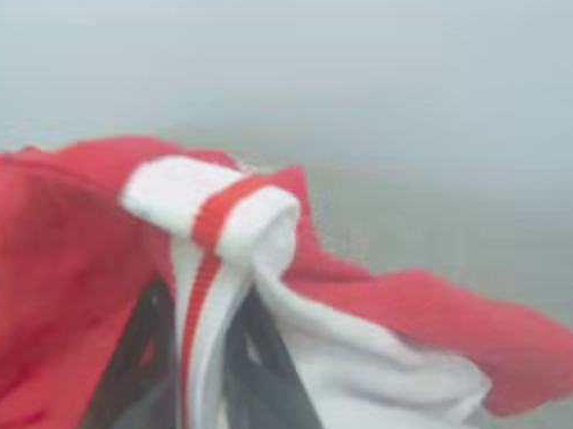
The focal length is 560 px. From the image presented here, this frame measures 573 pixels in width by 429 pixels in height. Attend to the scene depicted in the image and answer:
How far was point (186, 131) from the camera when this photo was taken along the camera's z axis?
0.59m

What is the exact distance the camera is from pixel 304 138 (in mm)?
562

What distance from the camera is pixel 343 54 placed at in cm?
50.0

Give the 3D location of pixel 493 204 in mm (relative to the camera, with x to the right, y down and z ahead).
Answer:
(191, -9, 550)

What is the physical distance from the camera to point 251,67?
1.736 ft

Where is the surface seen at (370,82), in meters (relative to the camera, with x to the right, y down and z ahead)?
(0.071, -0.115, 0.509)

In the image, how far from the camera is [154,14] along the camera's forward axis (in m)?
0.52

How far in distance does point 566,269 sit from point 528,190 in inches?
6.76

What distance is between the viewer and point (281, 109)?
0.55 meters

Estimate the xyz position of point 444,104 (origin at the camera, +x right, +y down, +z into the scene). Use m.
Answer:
(0.133, -0.094, 0.505)

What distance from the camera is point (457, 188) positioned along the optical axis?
553 mm

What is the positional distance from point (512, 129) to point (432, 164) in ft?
0.24

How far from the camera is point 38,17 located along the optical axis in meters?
0.56

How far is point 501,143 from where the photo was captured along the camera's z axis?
513 millimetres

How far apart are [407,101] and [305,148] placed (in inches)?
4.25
